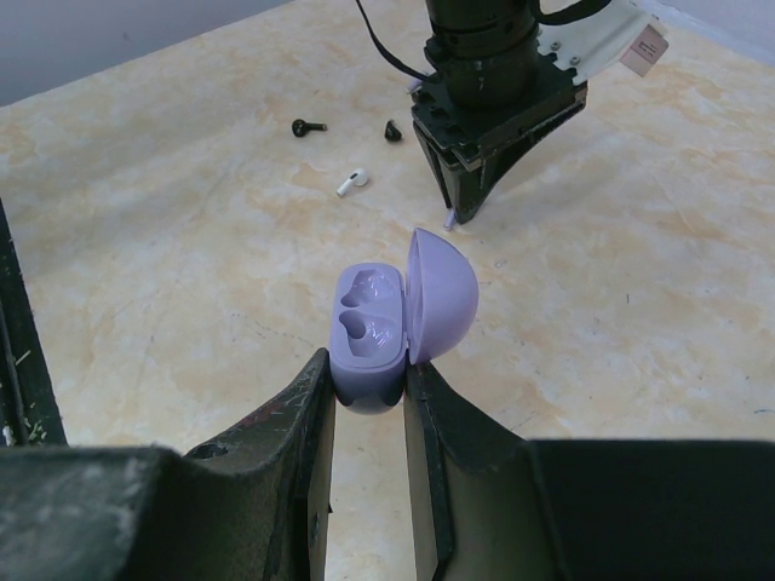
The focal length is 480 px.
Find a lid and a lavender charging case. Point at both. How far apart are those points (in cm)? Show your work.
Lid: pixel (442, 287), depth ≈ 11.8 cm
Lavender charging case: pixel (385, 320), depth ≈ 12.9 cm
Difference in the image plane ≈ 1.7 cm
Depth difference = 12.9 - 11.8 = 1.1 cm
Straight-line distance = sqrt(difference in the image plane^2 + depth difference^2) = sqrt(1.7^2 + 1.1^2) = 2.0 cm
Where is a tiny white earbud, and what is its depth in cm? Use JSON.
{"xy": [359, 178], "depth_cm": 40.8}
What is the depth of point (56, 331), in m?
0.347
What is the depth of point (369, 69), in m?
0.520
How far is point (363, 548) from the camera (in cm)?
25.2
